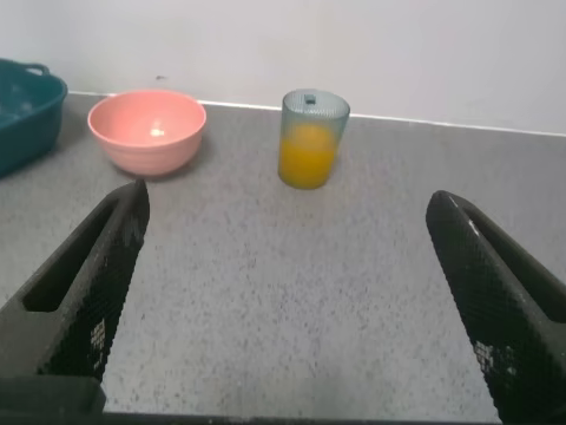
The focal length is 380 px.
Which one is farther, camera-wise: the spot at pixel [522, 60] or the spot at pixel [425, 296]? spot at pixel [522, 60]
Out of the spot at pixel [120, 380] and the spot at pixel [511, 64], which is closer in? spot at pixel [120, 380]
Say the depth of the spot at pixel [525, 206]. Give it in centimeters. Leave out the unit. 55.6
